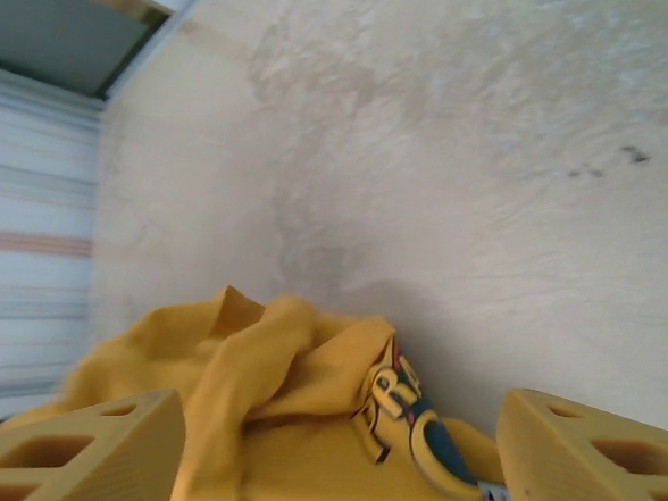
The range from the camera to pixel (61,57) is 73.4 cm.
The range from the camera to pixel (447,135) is 26.1 cm.
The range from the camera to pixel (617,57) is 19.9 cm.
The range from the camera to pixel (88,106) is 79.0 cm.
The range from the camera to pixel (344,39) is 33.4 cm.
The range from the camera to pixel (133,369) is 20.5 cm.
